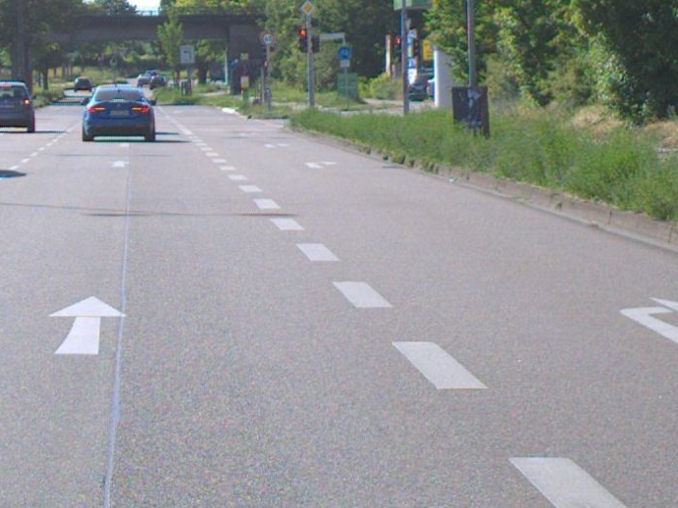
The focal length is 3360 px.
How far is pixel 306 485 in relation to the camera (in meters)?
12.8

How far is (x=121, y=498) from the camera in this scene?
1244 cm

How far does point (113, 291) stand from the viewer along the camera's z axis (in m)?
24.3

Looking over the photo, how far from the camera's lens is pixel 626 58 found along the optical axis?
2647 inches

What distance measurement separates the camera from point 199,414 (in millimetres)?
15517

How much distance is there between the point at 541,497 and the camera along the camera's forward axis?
41.5ft

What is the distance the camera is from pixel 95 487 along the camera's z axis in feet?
41.9

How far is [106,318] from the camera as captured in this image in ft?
71.1
